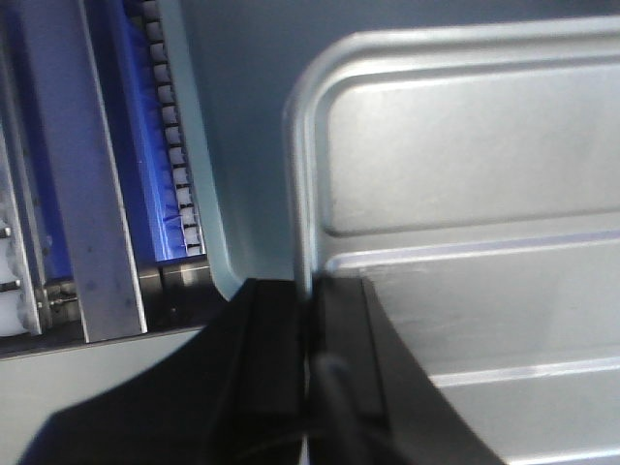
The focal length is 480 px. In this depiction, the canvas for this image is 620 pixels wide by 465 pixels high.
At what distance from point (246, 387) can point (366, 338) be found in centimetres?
2.5

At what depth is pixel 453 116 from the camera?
0.373 ft

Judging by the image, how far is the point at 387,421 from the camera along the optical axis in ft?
0.210

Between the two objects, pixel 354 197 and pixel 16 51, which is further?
pixel 16 51

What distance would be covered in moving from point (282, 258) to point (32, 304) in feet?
0.519

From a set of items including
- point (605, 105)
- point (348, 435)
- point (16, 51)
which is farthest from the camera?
point (16, 51)

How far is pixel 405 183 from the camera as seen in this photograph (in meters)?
0.118

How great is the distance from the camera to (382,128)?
0.369 feet

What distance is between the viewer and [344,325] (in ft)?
0.298

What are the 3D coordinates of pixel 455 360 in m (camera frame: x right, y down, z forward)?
(0.046, 0.044, 0.141)

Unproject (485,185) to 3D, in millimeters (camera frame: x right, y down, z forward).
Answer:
(47, -6, 120)

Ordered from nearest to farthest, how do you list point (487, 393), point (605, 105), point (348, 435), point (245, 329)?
point (348, 435) → point (245, 329) → point (605, 105) → point (487, 393)

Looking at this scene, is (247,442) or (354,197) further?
(354,197)

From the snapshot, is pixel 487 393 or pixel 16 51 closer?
pixel 487 393

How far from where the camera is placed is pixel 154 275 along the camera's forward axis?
0.311 metres

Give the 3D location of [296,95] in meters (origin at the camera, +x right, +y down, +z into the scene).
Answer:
(0.000, -0.025, 0.106)

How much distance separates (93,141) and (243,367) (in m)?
0.250

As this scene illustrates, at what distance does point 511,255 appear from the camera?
128mm

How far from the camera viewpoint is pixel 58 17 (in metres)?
0.283

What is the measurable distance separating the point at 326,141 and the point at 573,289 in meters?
0.082

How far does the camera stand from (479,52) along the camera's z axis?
0.107 m

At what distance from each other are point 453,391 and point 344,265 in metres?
0.062

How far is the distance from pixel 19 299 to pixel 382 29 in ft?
0.943
